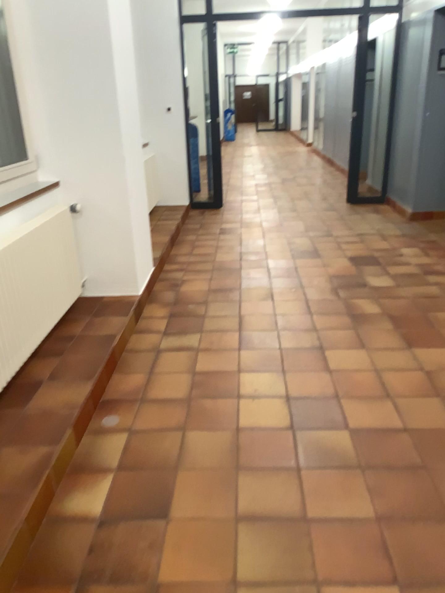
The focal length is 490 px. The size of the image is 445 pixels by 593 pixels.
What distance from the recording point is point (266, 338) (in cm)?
307

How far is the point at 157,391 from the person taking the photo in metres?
2.55

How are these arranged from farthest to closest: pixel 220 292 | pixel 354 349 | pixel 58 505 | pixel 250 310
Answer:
pixel 220 292
pixel 250 310
pixel 354 349
pixel 58 505

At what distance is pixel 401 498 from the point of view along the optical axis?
1.82 metres

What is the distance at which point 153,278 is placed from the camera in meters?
4.12

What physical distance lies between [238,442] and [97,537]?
701mm

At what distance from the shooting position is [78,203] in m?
3.33

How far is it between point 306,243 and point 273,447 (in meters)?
3.08

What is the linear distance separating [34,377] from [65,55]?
6.36 ft

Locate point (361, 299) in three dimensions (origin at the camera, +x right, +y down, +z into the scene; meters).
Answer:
(1.03, 0.06, 3.60)

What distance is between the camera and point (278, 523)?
173cm

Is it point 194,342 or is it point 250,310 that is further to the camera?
point 250,310

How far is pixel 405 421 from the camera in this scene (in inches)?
88.3

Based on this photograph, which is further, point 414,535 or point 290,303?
point 290,303

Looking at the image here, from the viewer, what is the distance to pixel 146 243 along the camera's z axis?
3600 mm

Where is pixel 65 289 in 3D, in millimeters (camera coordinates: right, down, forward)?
(-985, -3, 3080)

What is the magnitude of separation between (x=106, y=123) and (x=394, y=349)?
89.1 inches

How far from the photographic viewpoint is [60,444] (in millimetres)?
1998

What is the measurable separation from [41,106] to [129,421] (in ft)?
6.78

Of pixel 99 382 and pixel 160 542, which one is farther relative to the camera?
pixel 99 382

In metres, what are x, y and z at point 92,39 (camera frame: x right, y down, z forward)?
(-0.78, -1.51, 2.95)

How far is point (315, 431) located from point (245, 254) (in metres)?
2.64

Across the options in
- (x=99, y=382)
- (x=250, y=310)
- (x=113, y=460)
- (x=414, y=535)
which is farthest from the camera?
(x=250, y=310)
